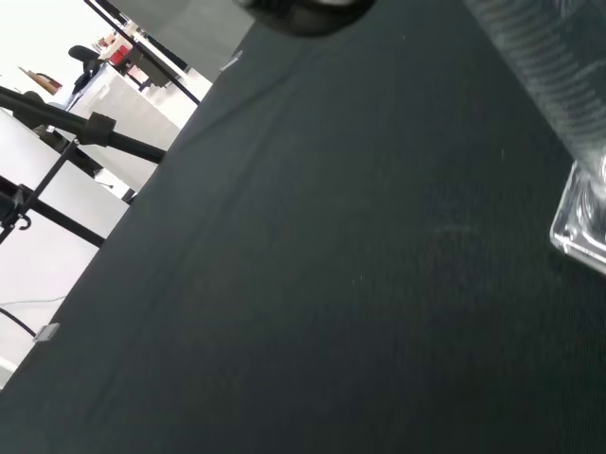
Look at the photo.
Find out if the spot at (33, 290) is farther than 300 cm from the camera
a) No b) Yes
a) No
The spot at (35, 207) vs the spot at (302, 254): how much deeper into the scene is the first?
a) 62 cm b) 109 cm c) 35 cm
a) 62 cm
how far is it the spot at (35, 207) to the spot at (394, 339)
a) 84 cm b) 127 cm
a) 84 cm
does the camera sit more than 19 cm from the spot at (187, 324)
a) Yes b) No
a) Yes
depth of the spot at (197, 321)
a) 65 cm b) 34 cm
b) 34 cm
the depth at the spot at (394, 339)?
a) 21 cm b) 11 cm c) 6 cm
a) 21 cm
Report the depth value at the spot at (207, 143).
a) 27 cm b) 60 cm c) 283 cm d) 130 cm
b) 60 cm
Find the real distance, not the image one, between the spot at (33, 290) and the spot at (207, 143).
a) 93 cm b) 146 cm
b) 146 cm
